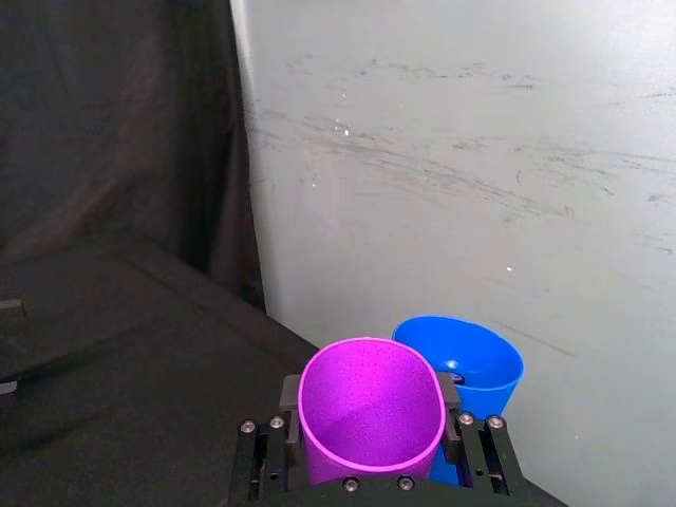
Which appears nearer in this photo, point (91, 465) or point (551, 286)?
point (91, 465)

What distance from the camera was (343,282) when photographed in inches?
33.30

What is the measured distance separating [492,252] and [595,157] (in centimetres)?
17.8

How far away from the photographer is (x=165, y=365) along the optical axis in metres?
0.45

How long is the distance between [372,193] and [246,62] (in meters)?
0.40

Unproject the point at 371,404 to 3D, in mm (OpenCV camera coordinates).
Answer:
(14, 60, 166)

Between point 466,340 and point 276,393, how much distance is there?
0.22 meters

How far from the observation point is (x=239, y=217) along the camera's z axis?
91.2cm

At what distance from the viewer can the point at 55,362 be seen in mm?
447

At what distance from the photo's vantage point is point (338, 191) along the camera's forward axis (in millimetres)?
773

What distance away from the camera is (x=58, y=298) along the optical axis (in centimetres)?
56.2

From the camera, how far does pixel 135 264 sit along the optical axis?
653 millimetres

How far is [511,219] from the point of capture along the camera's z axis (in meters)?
0.55

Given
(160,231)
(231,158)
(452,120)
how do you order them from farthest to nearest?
(231,158)
(160,231)
(452,120)

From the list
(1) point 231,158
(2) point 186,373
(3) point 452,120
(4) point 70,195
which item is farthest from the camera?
(1) point 231,158

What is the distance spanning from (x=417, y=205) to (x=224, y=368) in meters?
0.38

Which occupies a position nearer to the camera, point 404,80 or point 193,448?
point 193,448

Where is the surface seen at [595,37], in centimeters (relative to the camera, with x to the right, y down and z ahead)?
(26.6, -22.3, 42.5)

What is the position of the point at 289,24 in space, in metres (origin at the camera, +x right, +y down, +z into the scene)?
(-0.084, -0.406, 0.730)

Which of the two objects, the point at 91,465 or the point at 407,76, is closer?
the point at 91,465

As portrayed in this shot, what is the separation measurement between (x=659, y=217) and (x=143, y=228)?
2.647 ft

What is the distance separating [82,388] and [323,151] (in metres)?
0.53

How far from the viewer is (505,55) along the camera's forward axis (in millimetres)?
492
